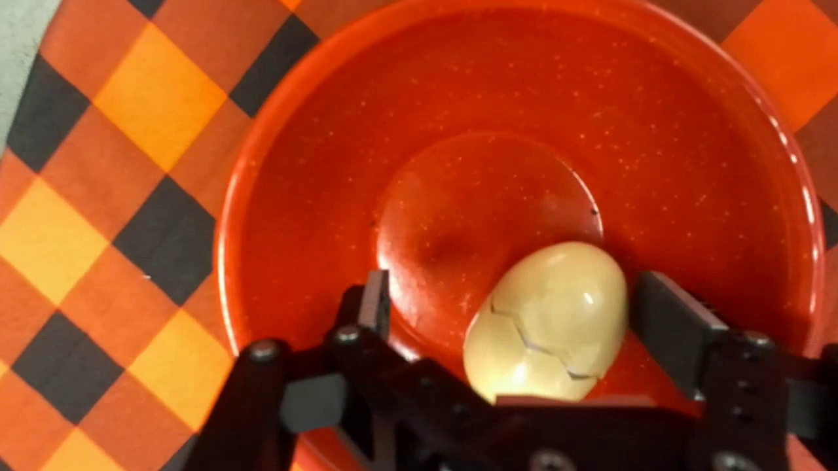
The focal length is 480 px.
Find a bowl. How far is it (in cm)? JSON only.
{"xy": [493, 128], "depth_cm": 17.3}
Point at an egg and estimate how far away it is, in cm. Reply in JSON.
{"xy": [545, 334], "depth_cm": 15.0}
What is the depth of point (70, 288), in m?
0.212
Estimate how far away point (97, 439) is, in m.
0.225
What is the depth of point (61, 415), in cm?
22.5
